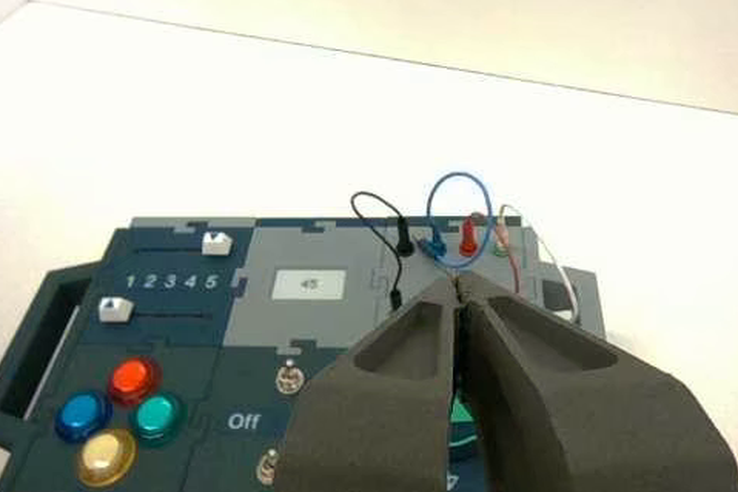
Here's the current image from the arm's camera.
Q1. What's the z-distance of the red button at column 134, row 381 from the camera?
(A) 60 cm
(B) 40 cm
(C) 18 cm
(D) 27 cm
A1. B

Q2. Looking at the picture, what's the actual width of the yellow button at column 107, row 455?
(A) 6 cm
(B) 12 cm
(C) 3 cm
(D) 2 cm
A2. C

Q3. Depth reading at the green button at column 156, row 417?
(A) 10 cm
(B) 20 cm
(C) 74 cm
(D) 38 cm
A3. D

